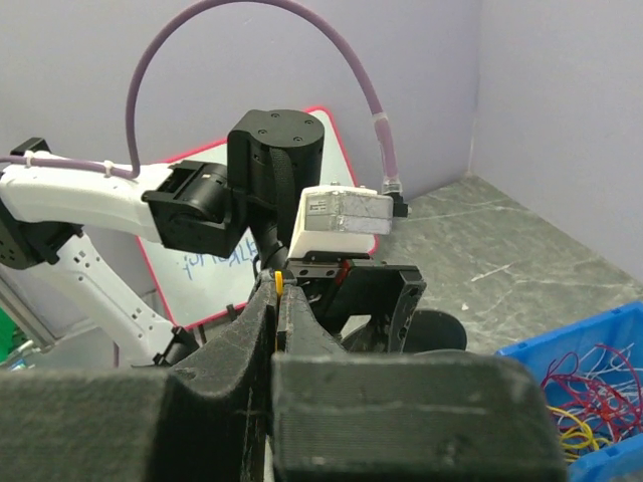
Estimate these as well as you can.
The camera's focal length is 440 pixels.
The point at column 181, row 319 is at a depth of 792 millimetres.
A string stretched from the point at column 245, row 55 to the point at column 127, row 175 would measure 427 millimetres.
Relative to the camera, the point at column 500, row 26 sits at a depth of 828 millimetres.
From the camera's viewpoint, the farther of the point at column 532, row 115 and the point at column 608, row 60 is the point at column 532, row 115.
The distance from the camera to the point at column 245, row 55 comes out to 730 millimetres.
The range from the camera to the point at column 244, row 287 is 809 millimetres.
